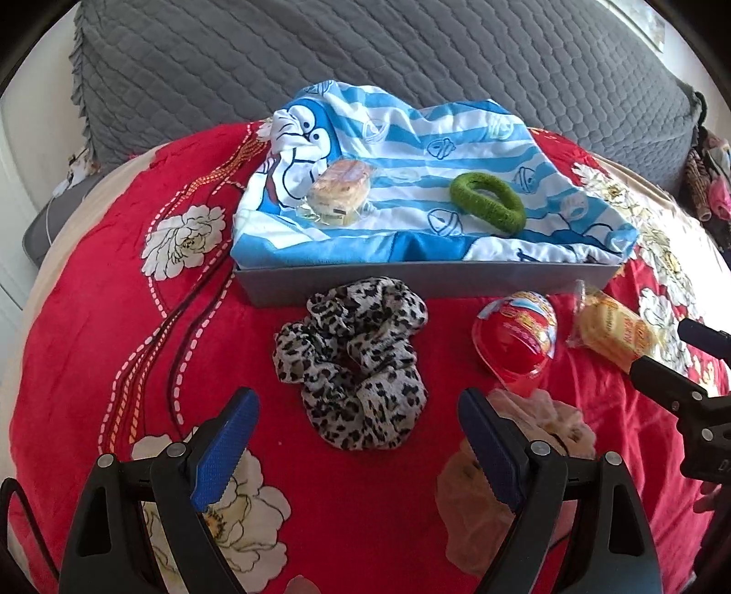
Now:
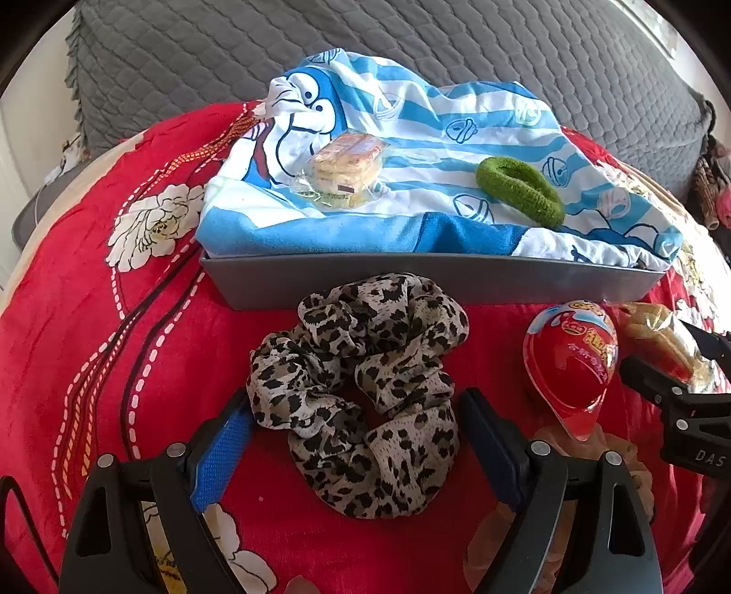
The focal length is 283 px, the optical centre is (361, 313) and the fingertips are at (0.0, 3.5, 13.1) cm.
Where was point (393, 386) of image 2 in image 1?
[372, 353]
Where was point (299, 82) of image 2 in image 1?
[298, 114]
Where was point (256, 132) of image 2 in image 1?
[266, 166]
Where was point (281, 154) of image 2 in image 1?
[287, 181]
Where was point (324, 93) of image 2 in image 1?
[320, 123]
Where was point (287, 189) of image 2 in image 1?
[293, 212]
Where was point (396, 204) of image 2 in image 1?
[380, 221]
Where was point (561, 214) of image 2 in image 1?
[522, 220]
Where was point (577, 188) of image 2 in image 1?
[544, 194]
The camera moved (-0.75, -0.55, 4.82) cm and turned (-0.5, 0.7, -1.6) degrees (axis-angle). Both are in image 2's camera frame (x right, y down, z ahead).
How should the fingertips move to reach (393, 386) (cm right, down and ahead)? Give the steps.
Same point in image 1: (372, 353)
Lens distortion: small
With the camera's turn undone = (372, 353) rotated by (0.5, -0.7, 1.6) degrees = (367, 351)
Parallax in y = 351 − 386 = -35 px
Pixels from centre = 351 − 313 = 38 px
Depth = (focal length × move down − pixels from centre × move ahead) / parallax = (283 × (-0.55) − 38 × 4.82) / (-35) = (-155.65 − 183.16) / (-35) = -338.81 / (-35) = 9.7 cm
Right of the camera = (x − centre x) × depth / focal length = (393 − 361) × 9.7 / 283 = 1.1 cm
Down from the camera = (y − centre y) × depth / focal length = (386 − 313) × 9.7 / 283 = 2.5 cm
Offset = (right, down, depth) − fingertips = (1.1, 2.5, 9.7) − (0.0, 3.5, 13.1) = (1.1, -1.0, -3.4) cm
Is that point where the fingertips would close? maybe
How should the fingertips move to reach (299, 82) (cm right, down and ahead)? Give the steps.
Same point in image 1: (298, 114)
Lens distortion: too large to triangulate
Depth ≈ 18.5 cm
Right of the camera ≈ -5.5 cm
Down from the camera ≈ -20.5 cm
Offset = (right, down, depth) − fingertips = (-5.5, -20.5, 18.5) − (0.0, 3.5, 13.1) = (-5.5, -24.0, 5.4) cm
Is that point where the fingertips would close? no
